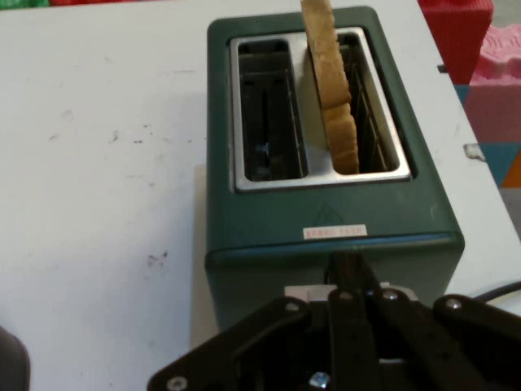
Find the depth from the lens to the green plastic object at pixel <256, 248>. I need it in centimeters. Its depth is about 23.6 cm.
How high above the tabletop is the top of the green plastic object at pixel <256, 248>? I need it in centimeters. Its top is 16.0 cm up.
